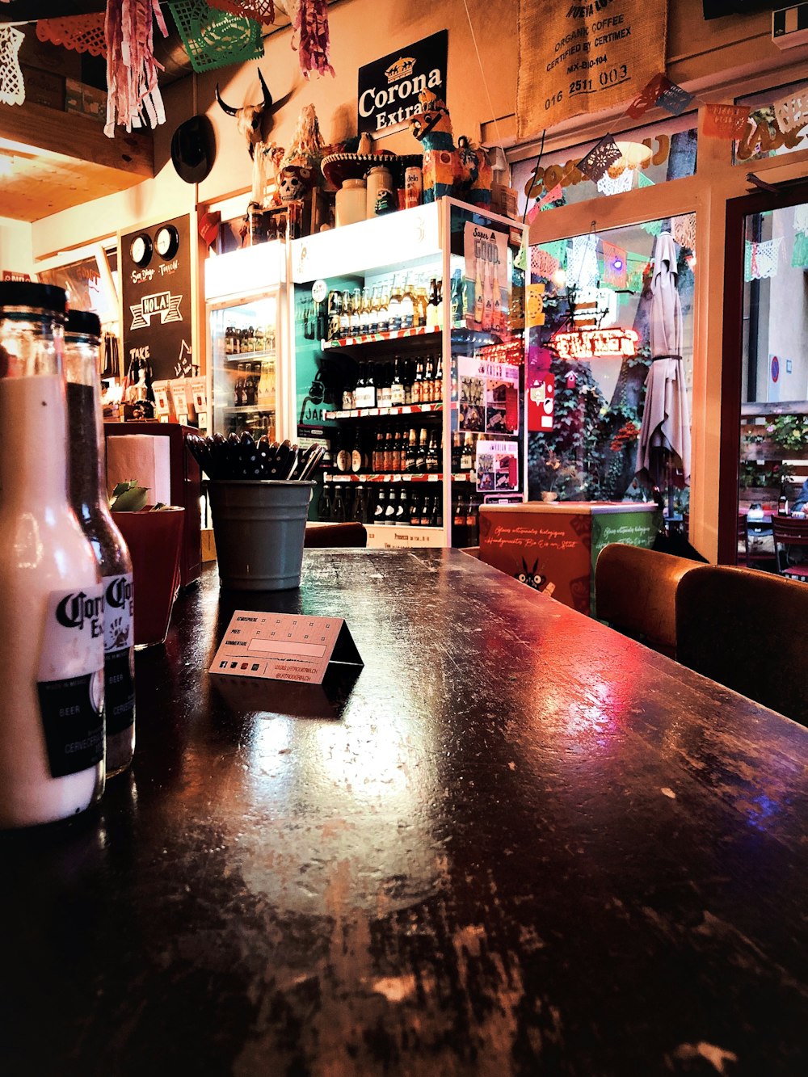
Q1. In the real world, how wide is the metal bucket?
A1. ~0.13m

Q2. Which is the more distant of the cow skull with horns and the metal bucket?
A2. The cow skull with horns

